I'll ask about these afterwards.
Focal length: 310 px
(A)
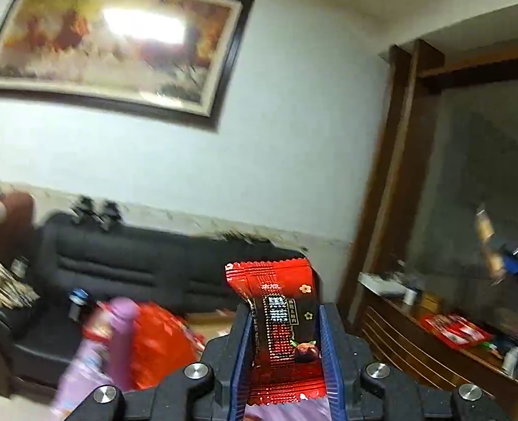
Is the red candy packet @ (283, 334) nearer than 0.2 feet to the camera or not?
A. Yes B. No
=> B.
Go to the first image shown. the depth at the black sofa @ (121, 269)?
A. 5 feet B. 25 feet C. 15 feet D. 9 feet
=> A.
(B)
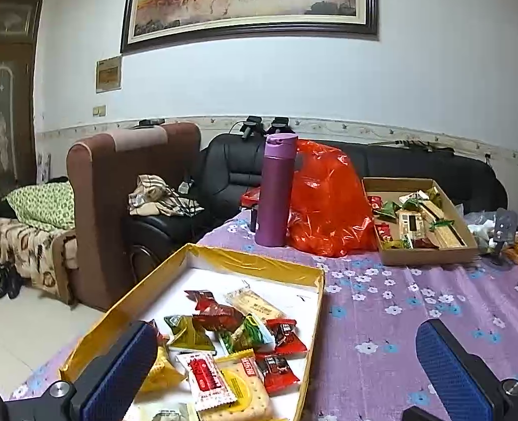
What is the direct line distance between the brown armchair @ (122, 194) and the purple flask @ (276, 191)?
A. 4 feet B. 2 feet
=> A.
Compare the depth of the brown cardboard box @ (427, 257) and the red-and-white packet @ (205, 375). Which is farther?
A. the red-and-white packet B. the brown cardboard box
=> B.
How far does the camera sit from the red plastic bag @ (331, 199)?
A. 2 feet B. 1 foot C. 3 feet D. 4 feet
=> A.
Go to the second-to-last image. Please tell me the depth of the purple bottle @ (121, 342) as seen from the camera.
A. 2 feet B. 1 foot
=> A.
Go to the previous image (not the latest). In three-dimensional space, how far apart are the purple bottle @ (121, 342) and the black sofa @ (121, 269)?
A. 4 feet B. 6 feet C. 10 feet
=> A.
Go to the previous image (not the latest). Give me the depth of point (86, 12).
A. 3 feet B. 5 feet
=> B.
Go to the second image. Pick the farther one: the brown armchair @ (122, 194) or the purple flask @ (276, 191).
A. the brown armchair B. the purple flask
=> A.
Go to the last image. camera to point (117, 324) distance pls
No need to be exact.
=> 1 foot.
